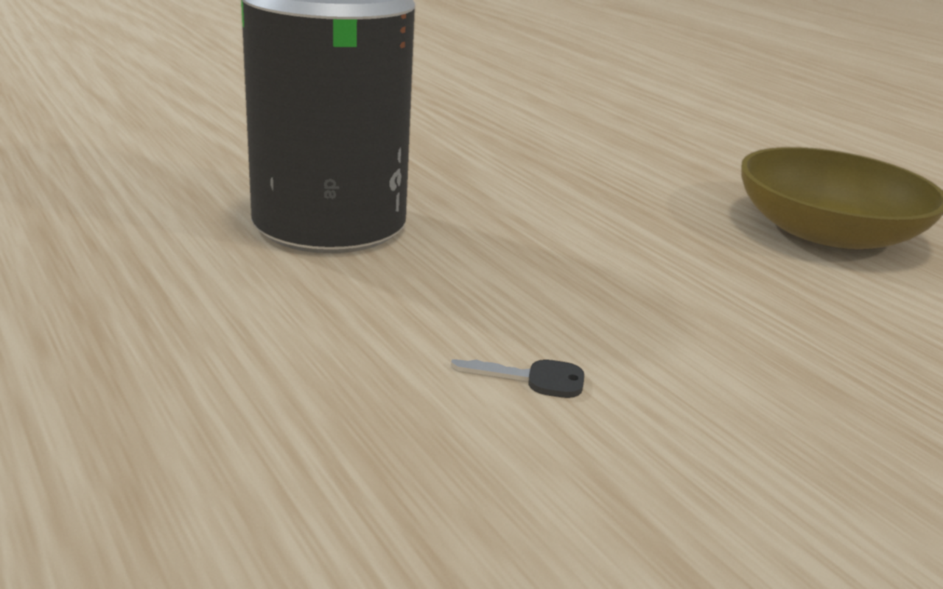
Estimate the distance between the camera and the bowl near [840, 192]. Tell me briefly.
Looks like 498 mm.
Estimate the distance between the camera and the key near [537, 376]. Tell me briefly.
Looks like 322 mm.
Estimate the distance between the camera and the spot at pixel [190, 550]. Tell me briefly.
Looks like 240 mm.
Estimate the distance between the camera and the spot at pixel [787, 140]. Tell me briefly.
Looks like 611 mm.
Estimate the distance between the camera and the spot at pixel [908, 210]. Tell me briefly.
Looks like 470 mm.
